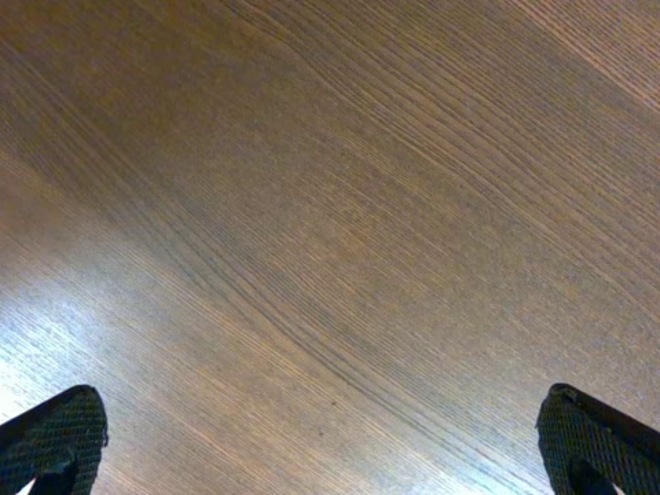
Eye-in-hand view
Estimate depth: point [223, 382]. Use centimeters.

33.6 cm

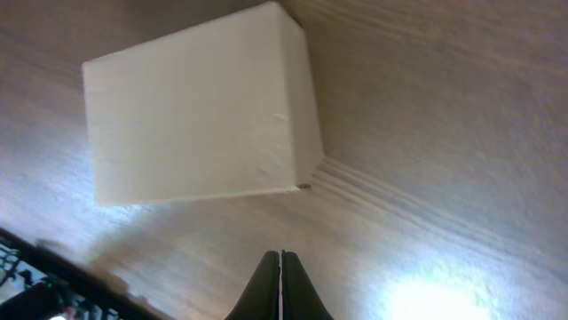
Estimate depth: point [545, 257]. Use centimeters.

27.9 cm

